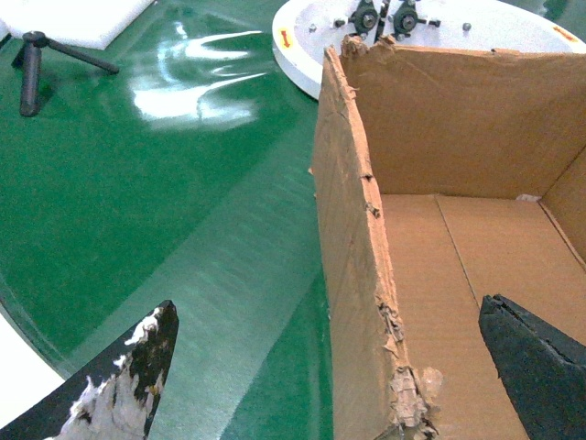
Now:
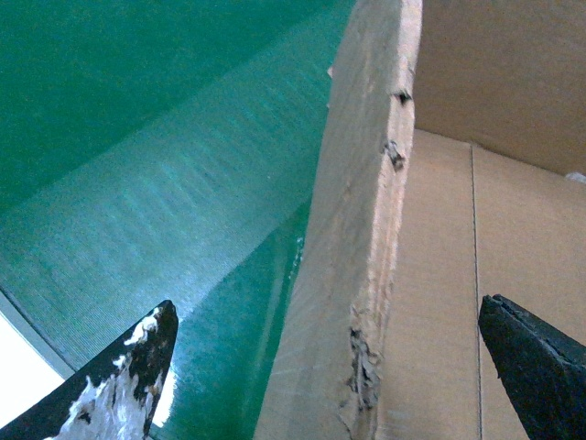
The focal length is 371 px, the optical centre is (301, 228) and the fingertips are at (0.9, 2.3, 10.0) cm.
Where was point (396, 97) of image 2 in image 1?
[363, 178]
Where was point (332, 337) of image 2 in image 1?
[370, 321]
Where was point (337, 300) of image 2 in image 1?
[365, 303]
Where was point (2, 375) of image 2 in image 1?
out of view
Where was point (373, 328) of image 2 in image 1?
[389, 299]
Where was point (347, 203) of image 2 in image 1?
[353, 250]
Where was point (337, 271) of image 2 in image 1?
[360, 291]
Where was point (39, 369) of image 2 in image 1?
out of view
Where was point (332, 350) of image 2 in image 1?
[372, 326]
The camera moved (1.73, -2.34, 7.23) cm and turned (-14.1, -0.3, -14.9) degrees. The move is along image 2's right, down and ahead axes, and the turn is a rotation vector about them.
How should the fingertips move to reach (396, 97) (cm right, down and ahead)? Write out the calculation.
Same point in image 1: (363, 178)
Lens distortion: small
Corrected for the turn = (363, 178) rotated by (14.1, 0.3, 14.9) degrees = (393, 100)
Parallax in x = 393 - 396 = -3 px, too small to triangulate
Depth ~ 12.6 cm
Right of the camera = (x - centre x) * depth / focal length = (396 - 301) * 12.6 / 371 = 3.2 cm
Down from the camera = (y - centre y) * depth / focal length = (97 - 228) * 12.6 / 371 = -4.4 cm
From the fingertips = (right, down, depth) - fingertips = (3.2, -4.4, 12.6) - (0.9, 2.3, 10.0) = (2.3, -6.7, 2.6) cm
Between the fingers? no
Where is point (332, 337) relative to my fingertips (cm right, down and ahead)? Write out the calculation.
Same point in image 1: (370, 321)
Lens distortion: small
Corrected for the turn = (370, 321) rotated by (14.1, 0.3, 14.9) degrees = (356, 243)
Parallax in y = 243 - 337 = -94 px
Pixels from centre = 243 - 228 = 15 px
Depth = (focal length * move down - pixels from centre * move ahead) / parallax = (371 * (-2.34) - 15 * 7.23) / (-94) = (-868.14 - 108.45) / (-94) = -976.59 / (-94) = 10.4 cm
Right of the camera = (x - centre x) * depth / focal length = (332 - 301) * 10.4 / 371 = 0.9 cm
Down from the camera = (y - centre y) * depth / focal length = (337 - 228) * 10.4 / 371 = 3.1 cm
From the fingertips = (right, down, depth) - fingertips = (0.9, 3.1, 10.4) - (0.9, 2.3, 10.0) = (0.0, 0.8, 0.4) cm
Between the fingers? yes
